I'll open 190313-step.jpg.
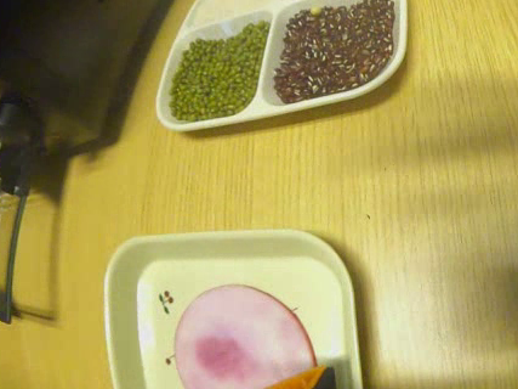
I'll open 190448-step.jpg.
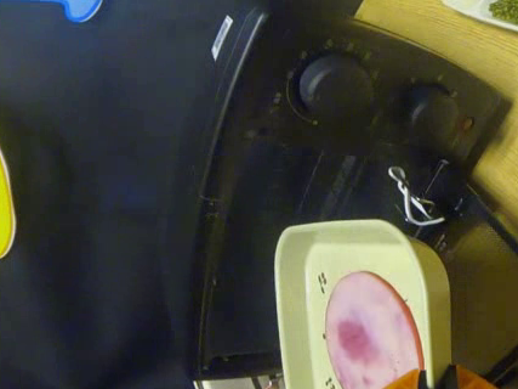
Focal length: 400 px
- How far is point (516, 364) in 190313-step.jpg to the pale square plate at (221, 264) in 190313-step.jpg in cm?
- 14.7 centimeters.
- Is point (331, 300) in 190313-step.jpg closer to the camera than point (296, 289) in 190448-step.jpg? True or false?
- True.
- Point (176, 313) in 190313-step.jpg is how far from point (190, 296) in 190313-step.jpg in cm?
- 1.5 centimeters.
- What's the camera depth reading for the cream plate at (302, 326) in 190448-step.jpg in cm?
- 23.9 centimeters.
